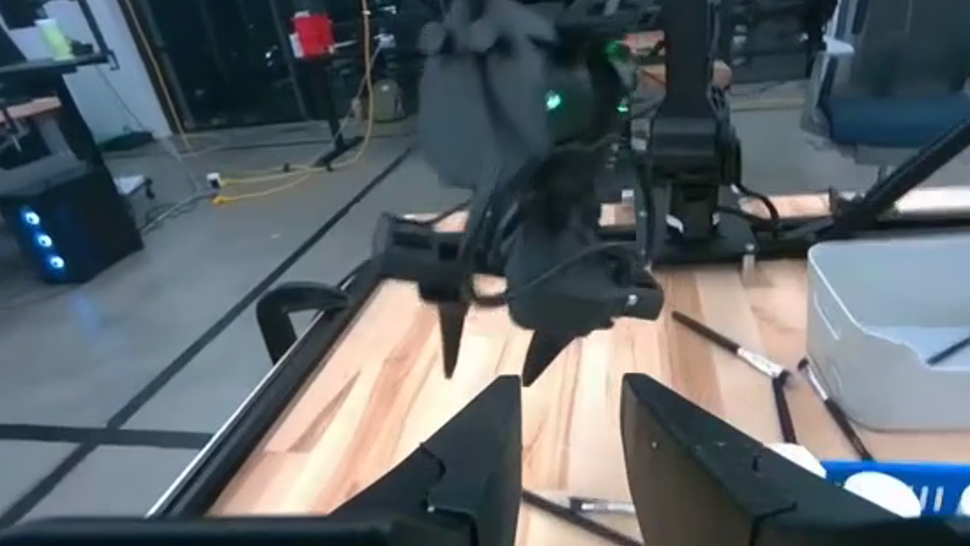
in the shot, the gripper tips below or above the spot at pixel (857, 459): above
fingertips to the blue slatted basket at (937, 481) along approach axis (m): 0.145
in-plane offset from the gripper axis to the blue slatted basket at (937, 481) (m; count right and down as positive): (+0.200, +0.131)
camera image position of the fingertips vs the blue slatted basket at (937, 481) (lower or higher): higher
